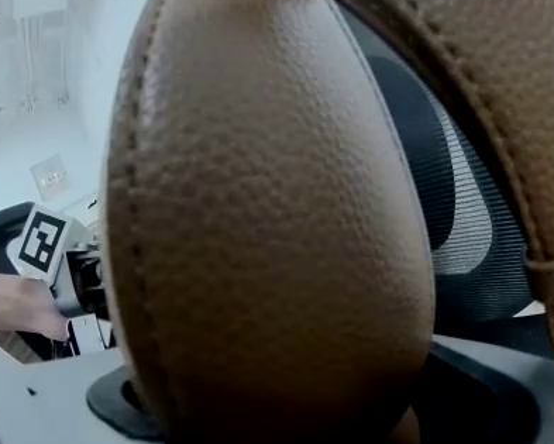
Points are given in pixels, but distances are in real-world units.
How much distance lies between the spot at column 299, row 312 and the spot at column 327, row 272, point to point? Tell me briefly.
I get 1.5 centimetres.

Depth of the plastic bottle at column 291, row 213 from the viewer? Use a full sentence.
I don't see the plastic bottle anywhere in the frame.

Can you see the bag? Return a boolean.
true

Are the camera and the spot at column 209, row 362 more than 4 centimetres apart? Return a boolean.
true

